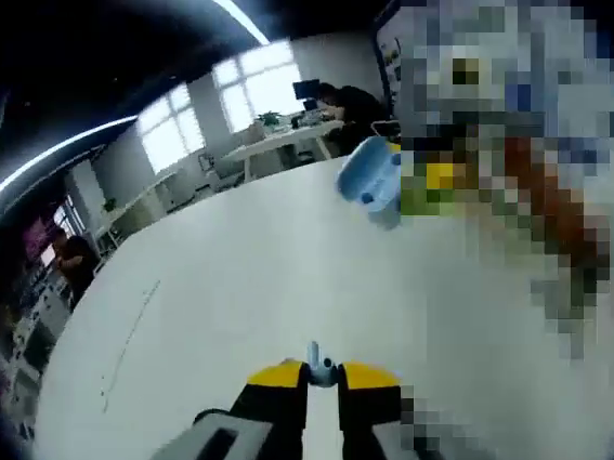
Estimate the distance between the camera and the white tabletop @ (240,284). Report lengths in cm.
Answer: 30.5
How far away from the viewer does point (384,78) sit? Report lengths in cm.
Answer: 341.7
Out of point (471,214) and point (394,201), which one is the farther away?
Answer: point (471,214)
